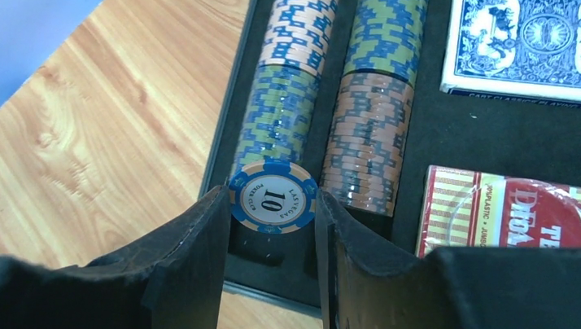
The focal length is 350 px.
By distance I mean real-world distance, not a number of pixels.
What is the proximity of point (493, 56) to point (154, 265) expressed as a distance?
0.180 metres

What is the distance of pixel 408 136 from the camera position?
18.0 centimetres

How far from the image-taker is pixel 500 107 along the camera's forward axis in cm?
17.1

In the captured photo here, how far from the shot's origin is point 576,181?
0.518 feet

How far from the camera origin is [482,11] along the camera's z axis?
0.178 metres

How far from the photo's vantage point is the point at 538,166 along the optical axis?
0.534 ft

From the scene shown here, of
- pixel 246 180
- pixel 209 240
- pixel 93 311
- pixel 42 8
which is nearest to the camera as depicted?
pixel 93 311

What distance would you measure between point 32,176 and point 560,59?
0.382 meters

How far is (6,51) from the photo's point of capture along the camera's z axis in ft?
1.071

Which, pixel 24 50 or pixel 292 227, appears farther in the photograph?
pixel 24 50

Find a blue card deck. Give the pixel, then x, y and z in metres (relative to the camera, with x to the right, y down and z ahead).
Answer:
(543, 33), at (0.124, -0.064, 0.169)

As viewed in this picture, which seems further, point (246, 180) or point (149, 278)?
point (246, 180)

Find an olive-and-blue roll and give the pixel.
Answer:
(274,116)

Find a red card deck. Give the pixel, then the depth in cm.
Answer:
(514, 212), 15.0 cm

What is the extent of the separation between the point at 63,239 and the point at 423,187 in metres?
0.274

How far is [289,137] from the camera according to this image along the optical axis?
7.21 inches

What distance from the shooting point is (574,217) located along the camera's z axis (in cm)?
14.4

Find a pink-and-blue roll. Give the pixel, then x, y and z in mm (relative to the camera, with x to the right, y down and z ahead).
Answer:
(303, 13), at (7, -84, 192)

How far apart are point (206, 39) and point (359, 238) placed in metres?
0.247

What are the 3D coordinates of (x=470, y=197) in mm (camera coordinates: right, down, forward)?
(81, 15, 157)

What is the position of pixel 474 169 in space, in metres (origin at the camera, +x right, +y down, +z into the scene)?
(0.089, 0.002, 0.169)
